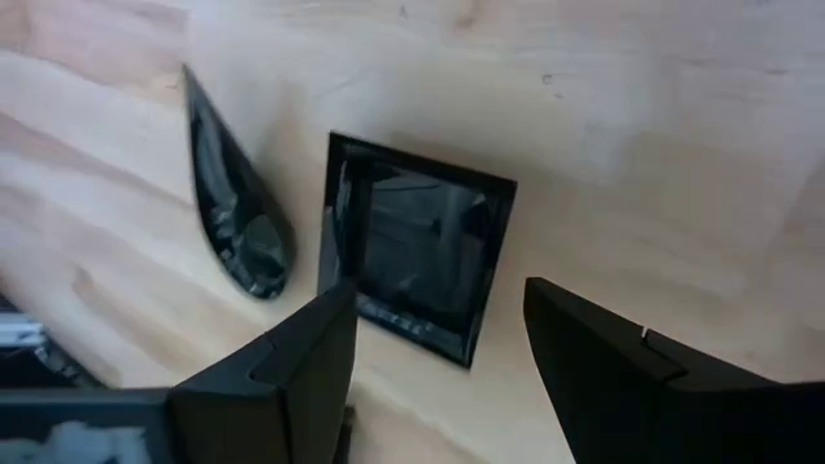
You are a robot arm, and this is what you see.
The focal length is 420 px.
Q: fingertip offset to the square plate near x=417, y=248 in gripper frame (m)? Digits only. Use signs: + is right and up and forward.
[-0.008, 0.001, 0.030]
